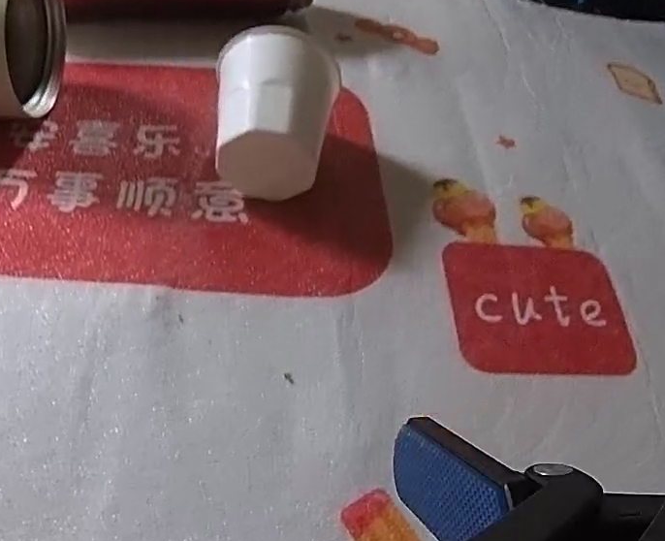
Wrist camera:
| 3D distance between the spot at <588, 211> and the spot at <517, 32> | 0.19 meters. |
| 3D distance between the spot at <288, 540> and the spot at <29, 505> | 0.09 meters. |
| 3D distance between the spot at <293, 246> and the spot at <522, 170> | 0.15 meters. |
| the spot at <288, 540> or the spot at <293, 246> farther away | The spot at <293, 246>. |
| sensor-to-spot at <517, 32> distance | 0.52 meters. |
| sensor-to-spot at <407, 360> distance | 0.30 meters. |
